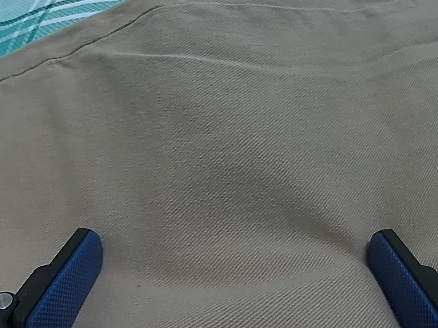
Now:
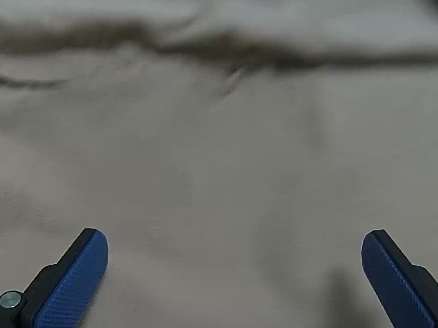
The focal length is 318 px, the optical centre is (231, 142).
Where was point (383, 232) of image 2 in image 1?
on the gripper
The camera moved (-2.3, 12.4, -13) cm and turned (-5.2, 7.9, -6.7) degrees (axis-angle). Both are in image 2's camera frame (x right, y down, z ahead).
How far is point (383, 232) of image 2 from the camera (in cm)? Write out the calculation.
In image 1: it moves with the camera, so can't triangulate
Depth by eye ≈ 9.7 cm
